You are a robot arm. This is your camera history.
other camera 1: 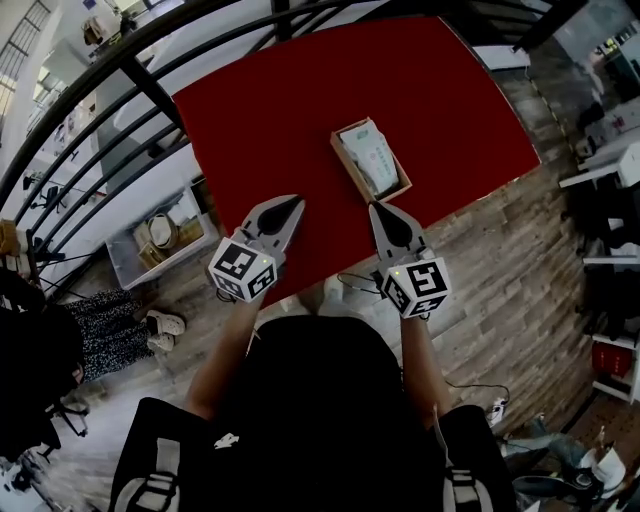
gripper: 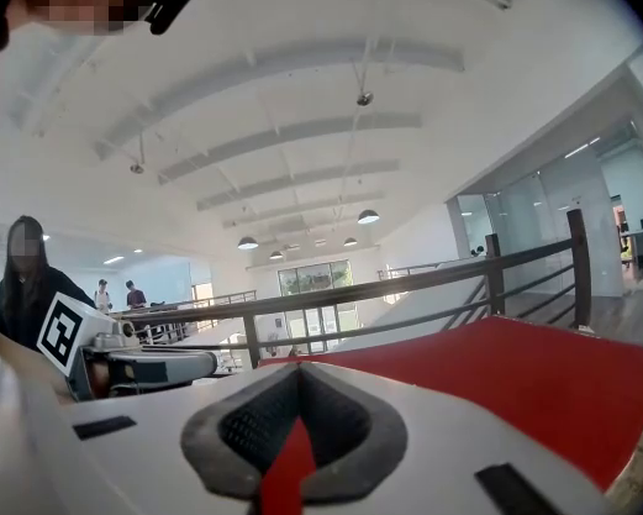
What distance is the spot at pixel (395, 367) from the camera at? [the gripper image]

Somewhere near 0.58m.

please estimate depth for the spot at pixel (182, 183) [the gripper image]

Somewhere near 3.69m.

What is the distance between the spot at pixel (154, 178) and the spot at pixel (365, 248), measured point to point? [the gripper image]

Somewhere around 7.21m.

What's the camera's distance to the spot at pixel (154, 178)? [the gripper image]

Somewhere near 3.11m.

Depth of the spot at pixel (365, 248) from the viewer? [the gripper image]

7.40m or so.

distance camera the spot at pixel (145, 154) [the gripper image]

Roughly 2.39m from the viewpoint.

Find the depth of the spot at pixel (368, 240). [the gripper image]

Around 7.46m.

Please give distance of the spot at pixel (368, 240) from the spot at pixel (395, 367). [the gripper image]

I get 7.15m.

